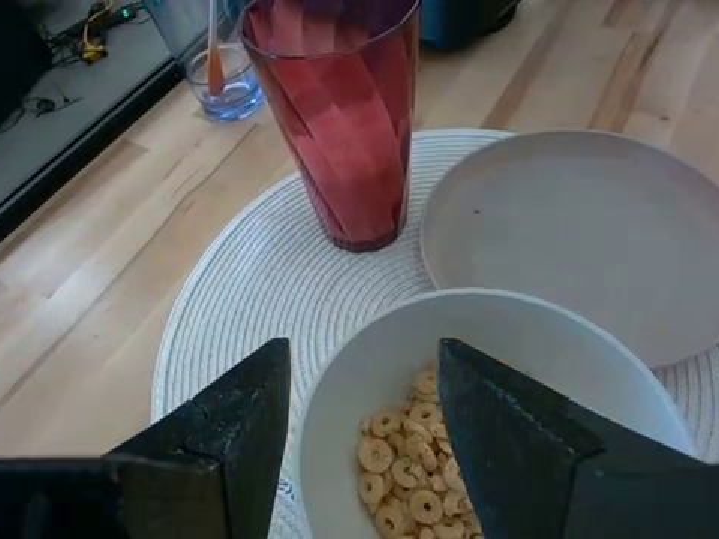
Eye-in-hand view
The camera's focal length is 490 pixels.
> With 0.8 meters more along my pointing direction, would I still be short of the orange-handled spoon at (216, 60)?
No
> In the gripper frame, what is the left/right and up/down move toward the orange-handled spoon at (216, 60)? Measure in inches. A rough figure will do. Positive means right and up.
-4, 3
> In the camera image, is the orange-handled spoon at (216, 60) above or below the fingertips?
Above
